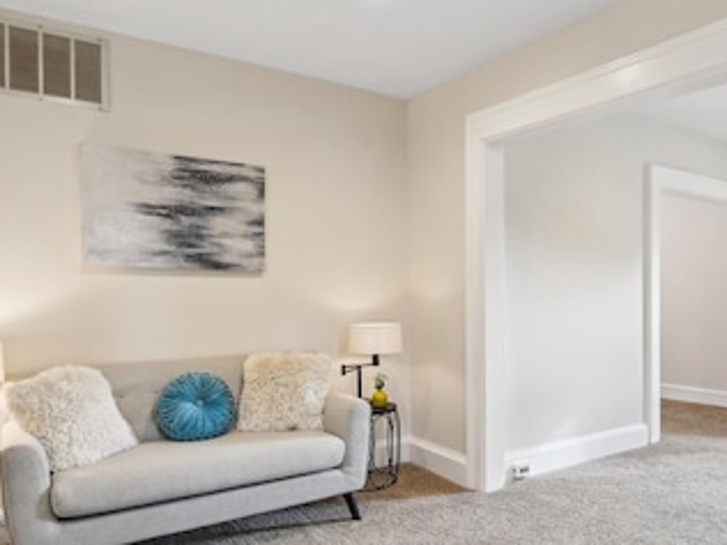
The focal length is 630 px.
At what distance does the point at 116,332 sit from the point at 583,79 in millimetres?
2830

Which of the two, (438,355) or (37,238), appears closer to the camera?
(37,238)

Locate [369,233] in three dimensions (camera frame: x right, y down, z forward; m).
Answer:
(0.08, -0.27, 4.45)

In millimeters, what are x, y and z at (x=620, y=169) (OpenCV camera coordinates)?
(2005, -805, 4640)

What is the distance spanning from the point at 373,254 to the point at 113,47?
6.27 feet

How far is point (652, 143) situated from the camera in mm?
4838

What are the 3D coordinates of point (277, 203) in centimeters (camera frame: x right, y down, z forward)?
(-50, -43, 413)

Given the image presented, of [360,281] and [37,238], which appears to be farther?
[360,281]

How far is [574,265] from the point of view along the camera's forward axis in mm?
4356

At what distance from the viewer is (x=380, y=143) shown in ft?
14.9

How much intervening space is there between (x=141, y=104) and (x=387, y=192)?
1611mm

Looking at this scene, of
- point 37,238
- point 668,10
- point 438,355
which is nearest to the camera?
point 668,10

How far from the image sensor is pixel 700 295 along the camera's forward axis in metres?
6.62

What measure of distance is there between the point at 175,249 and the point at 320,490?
159cm

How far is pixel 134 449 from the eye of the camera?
3.20 m

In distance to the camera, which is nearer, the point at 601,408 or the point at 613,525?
the point at 613,525

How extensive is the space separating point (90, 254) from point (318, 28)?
170 centimetres

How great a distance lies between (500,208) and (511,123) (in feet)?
1.75

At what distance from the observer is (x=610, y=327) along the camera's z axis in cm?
452

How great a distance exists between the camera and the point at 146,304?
3770 mm

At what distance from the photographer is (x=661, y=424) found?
537 cm

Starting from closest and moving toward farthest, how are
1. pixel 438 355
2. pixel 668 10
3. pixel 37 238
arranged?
1. pixel 668 10
2. pixel 37 238
3. pixel 438 355

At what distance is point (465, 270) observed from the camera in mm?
3970
